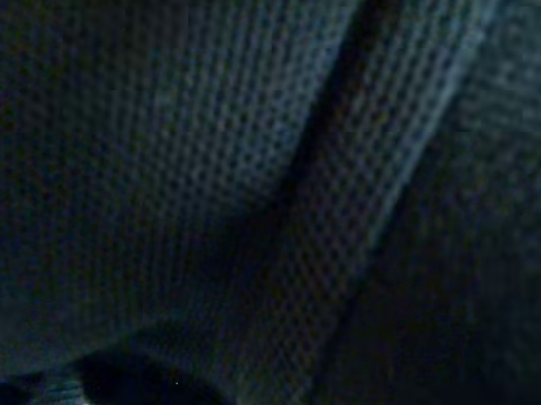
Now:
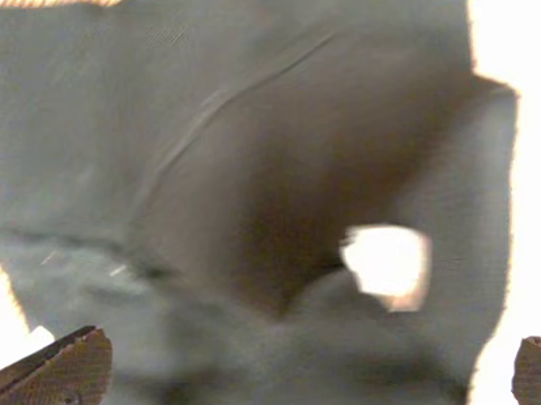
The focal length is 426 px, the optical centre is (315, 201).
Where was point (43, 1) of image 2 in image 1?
out of view
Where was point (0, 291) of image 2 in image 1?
out of view
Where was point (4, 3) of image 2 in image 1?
out of view
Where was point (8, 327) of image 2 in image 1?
out of view
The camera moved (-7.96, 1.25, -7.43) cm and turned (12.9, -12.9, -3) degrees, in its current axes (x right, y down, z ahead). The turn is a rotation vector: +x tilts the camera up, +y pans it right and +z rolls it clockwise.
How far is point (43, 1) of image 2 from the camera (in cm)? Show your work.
Match in image 1: out of view, so can't triangulate
Estimated depth ≈ 19.3 cm
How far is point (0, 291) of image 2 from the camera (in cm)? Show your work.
Match in image 1: out of view, so can't triangulate
Estimated depth ≈ 23.6 cm
